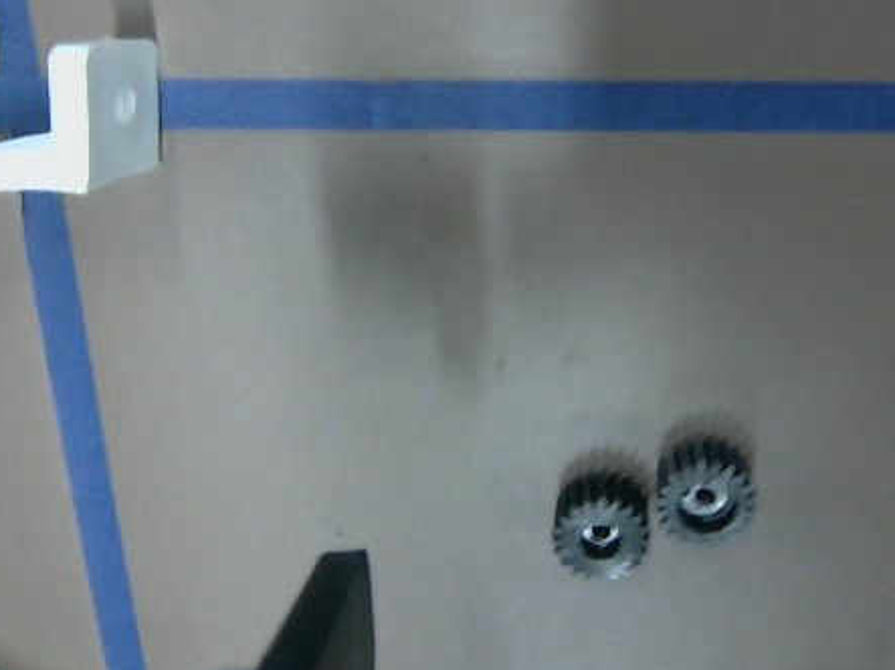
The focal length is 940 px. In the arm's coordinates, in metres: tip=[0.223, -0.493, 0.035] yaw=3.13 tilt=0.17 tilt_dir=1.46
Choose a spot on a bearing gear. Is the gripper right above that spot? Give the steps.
Bearing gear: at (599, 533)
Going straight down, the gripper lands at: (640, 425)
Offset right in the picture ≈ -0.010 m
Offset up in the picture ≈ -0.026 m
Picture right, in the arm's axes = (cos(yaw), sin(yaw)) = (cos(3.13), sin(3.13)) = (-1.000, 0.012)
Picture up, in the arm's axes = (-sin(yaw), cos(yaw)) = (-0.012, -1.000)
Move = offset right · picture right + offset up · picture up = -0.010 · (-1.000, 0.012) + (-0.026) · (-0.012, -1.000) = (0.010, 0.026) m
Goal = tip + move = (0.223, -0.493) + (0.010, 0.026) = (0.233, -0.467) m
Length of the move = √(0.010² + 0.026²) = 0.028 m
Lined up (within 0.02 m)? 0.028 ≥ 0.02, so no
